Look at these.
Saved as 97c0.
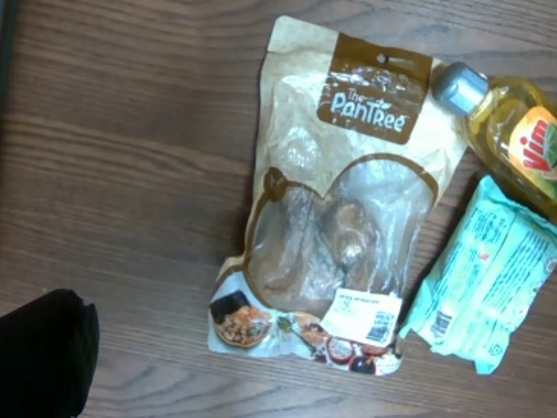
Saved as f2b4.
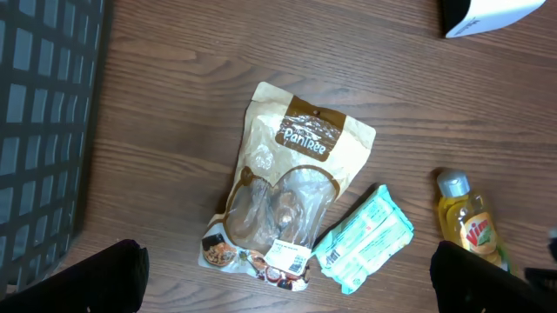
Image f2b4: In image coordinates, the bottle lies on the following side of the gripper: right.
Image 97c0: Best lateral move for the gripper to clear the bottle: left.
